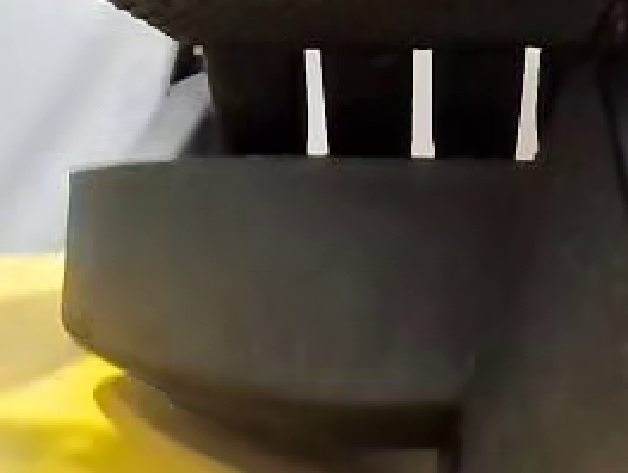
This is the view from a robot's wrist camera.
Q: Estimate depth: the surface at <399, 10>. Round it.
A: 0.07 meters
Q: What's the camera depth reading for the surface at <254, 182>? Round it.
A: 0.10 meters
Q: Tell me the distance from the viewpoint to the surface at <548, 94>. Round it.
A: 0.07 meters
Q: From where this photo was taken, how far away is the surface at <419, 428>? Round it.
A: 0.09 meters
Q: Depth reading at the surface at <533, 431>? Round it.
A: 0.08 meters
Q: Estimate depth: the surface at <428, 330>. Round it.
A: 0.09 meters
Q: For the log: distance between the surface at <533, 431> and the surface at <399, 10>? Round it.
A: 0.05 meters
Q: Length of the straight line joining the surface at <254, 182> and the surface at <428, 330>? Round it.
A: 0.03 meters
